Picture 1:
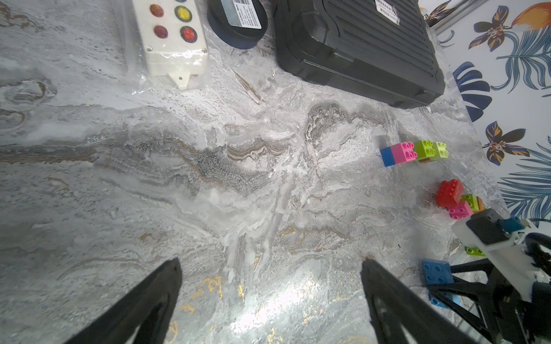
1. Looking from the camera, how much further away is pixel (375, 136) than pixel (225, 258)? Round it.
17 cm
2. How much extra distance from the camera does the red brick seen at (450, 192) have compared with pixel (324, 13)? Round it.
15 cm
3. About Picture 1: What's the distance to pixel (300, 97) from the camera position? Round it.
29 cm
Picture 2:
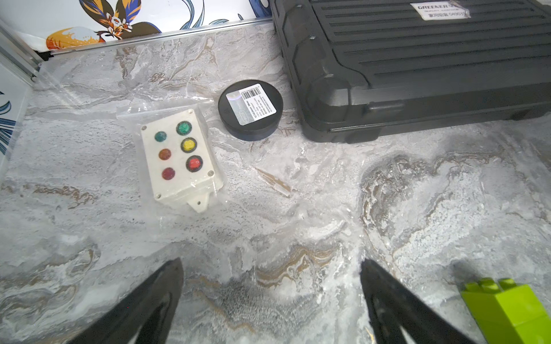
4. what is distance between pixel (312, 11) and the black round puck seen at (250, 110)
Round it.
14 cm
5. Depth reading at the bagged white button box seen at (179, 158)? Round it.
19 cm
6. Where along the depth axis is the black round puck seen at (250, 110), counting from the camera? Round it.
24 cm
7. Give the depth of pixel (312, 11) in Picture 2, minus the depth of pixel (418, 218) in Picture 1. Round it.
-12 cm
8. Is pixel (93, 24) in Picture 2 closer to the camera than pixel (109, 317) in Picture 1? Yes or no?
no
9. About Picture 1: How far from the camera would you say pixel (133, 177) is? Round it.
17 cm
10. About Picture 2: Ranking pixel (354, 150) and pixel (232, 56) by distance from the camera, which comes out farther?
pixel (232, 56)
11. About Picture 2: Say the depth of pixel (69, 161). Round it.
23 cm
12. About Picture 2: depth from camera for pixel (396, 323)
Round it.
8 cm
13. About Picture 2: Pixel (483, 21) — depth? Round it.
24 cm
